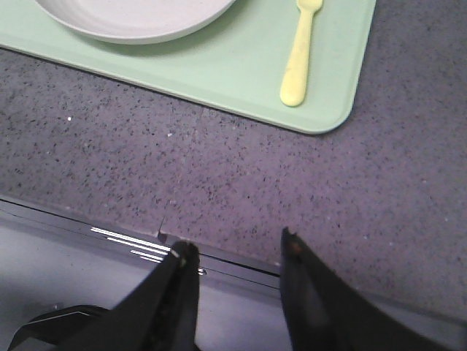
The fork at (294, 80): move left or right to align with the gripper?
A) right
B) left

B

With the gripper fixed, is moving the plate at (112, 21) to the right what it would take to align them?
A) Yes
B) No

A

On the screen, to get to the plate at (112, 21), which vertical direction does the fork at (294, 80) need to take?
A) up
B) down

A

